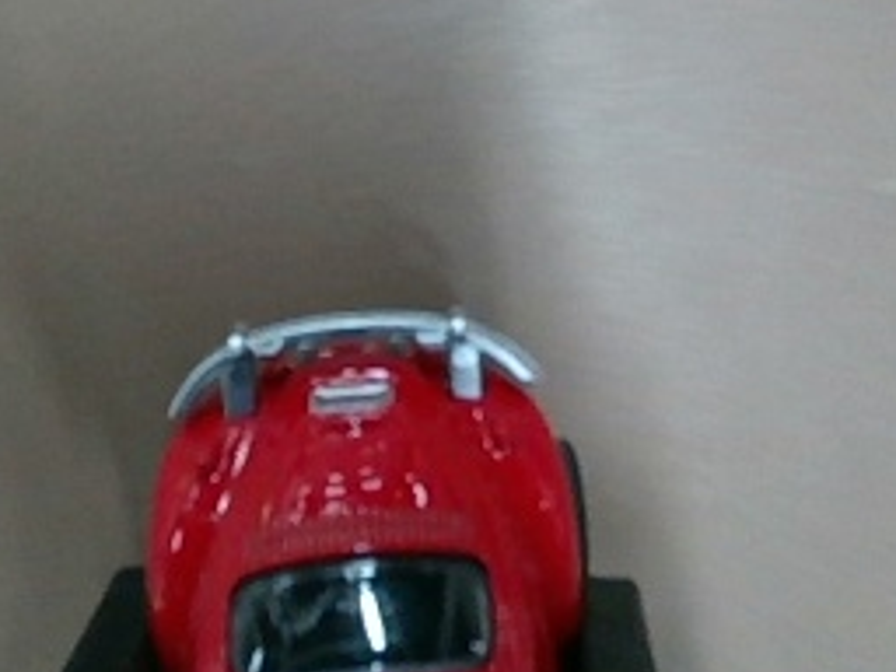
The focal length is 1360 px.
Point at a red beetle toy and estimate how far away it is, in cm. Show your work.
Pixel: (362, 670)
Endpoints: (162, 654), (558, 654)
Size in pixels = 558 - 162 = 396 px
True size ≈ 4.0 cm
Distance = focal length × true size / size in pixels = 1360 × 4.0 / 396 = 13.7 cm
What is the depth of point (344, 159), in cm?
18.0
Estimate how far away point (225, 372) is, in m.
0.151
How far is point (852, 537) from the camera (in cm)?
18.9
